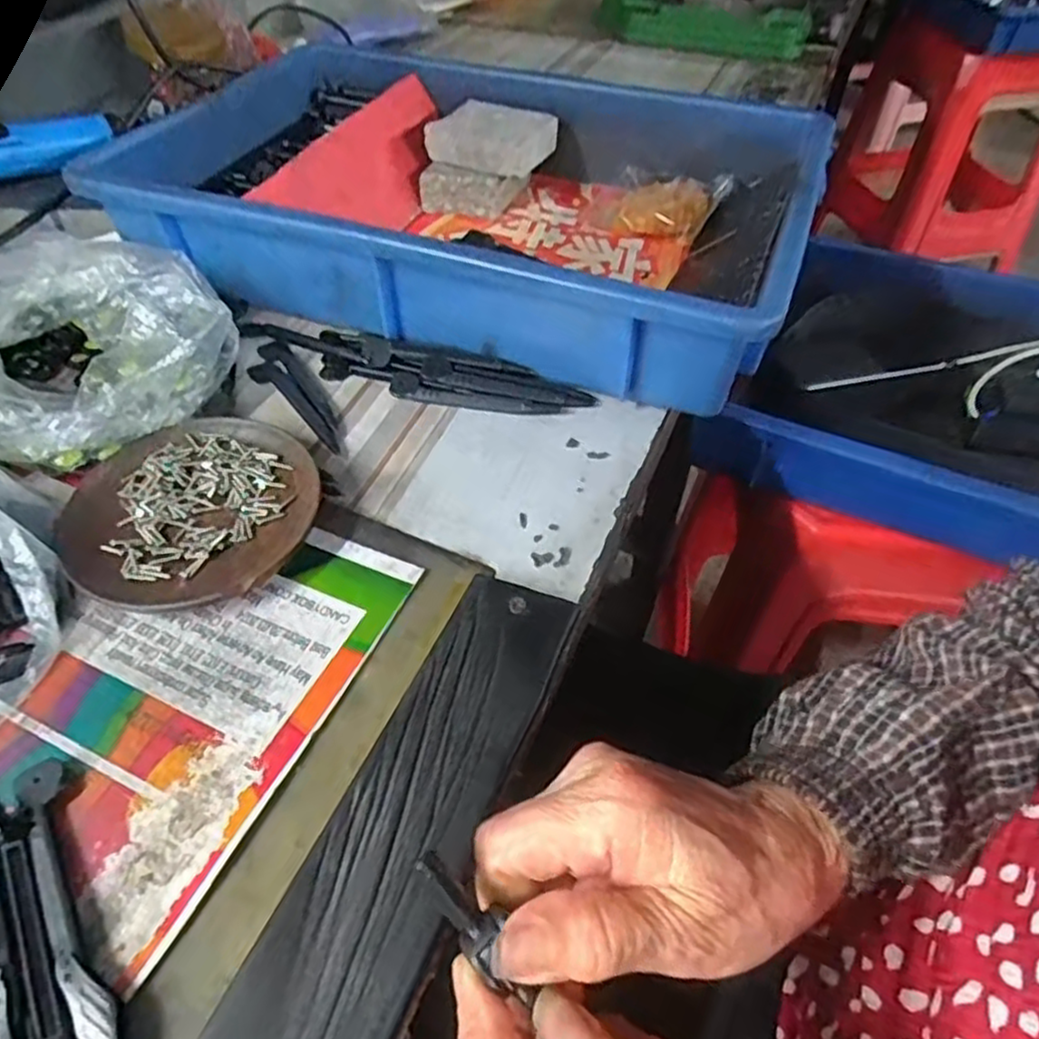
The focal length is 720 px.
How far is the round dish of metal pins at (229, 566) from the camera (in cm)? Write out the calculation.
Opposite edges: (58, 557), (318, 470)
Real size ≈ 13.2 cm
Apparent size = √((318 − 58)² + (557 − 470)²) = 274 px
Distance = focal length × real size ÷ apparent size = 720 × 13.2 ÷ 274 = 34.7 cm
